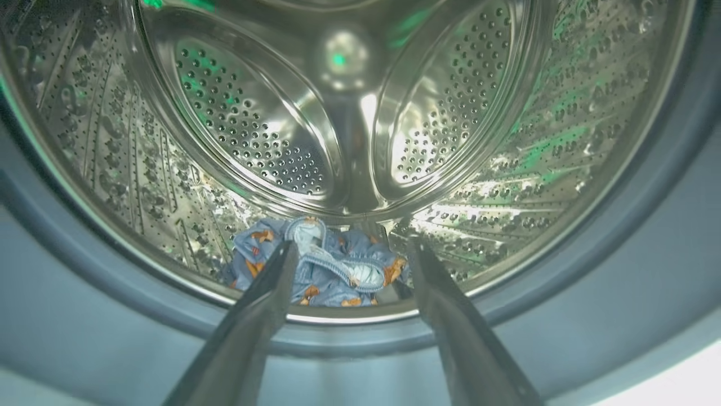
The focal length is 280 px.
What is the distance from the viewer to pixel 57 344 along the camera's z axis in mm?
113

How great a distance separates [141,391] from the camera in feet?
0.41
